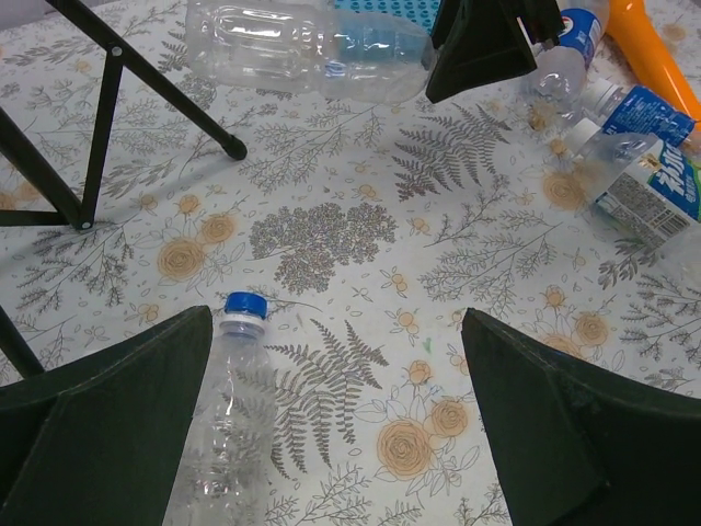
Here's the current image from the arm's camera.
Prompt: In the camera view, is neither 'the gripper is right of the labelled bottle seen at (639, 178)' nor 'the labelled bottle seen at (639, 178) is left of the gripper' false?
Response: no

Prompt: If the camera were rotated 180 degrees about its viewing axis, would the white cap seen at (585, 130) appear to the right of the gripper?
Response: no

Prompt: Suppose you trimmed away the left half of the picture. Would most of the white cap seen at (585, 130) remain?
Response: yes

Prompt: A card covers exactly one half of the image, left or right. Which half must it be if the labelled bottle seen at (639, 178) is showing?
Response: left

